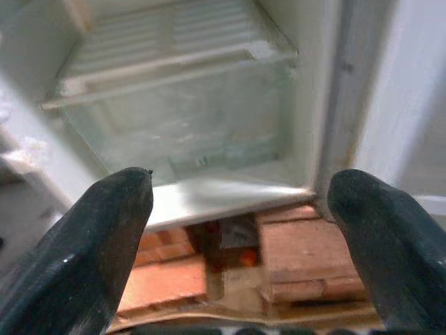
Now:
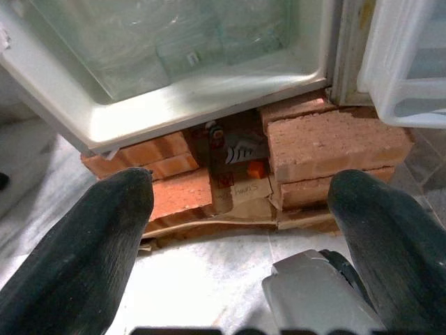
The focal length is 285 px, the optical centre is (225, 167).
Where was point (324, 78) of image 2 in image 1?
[313, 191]
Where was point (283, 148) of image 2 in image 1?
[275, 253]
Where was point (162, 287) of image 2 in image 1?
out of view
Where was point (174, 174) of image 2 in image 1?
[171, 258]
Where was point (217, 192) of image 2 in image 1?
[210, 277]
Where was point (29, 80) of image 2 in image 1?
[56, 185]
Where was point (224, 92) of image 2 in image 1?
[225, 196]
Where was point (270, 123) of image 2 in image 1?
[264, 226]
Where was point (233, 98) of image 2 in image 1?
[233, 203]
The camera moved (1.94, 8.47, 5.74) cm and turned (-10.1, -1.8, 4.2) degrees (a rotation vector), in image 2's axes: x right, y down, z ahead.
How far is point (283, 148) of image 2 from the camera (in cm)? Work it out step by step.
Same point in image 1: (275, 253)
Lens distortion: small
Corrected for the turn = (275, 253) rotated by (10.1, 1.8, -4.2) degrees = (287, 197)
Shift in y = 197 - 148 = 49 px
Pixels from centre = 197 - 167 = 30 px
Depth = (focal length * move down - pixels from centre * move ahead) / shift = (285 * 8.47 - 30 * 5.74) / 49 = (2413.95 - 172.2) / 49 = 2241.75 / 49 = 45.8 cm
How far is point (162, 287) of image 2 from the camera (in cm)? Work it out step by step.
Same point in image 1: out of view, so can't triangulate
Depth by eye ≈ 58.3 cm
